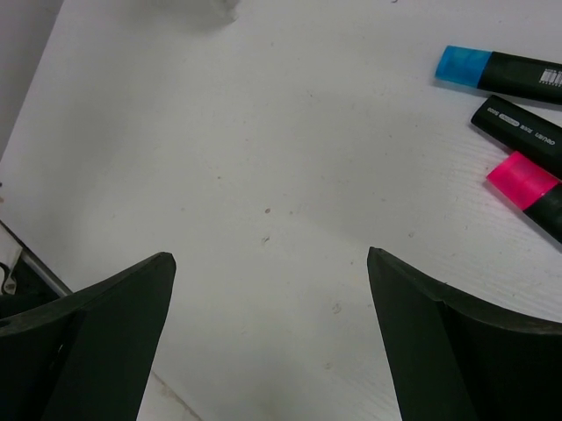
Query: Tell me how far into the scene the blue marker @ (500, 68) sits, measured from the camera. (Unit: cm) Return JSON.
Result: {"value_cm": 23.8}
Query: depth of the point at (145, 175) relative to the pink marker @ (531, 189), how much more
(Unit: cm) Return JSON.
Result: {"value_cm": 19.2}
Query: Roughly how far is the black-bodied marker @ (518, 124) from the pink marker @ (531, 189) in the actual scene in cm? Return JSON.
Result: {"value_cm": 4.6}
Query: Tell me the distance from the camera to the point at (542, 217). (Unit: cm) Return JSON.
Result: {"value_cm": 21.8}
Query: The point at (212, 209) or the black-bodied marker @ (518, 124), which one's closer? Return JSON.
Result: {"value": "black-bodied marker @ (518, 124)"}
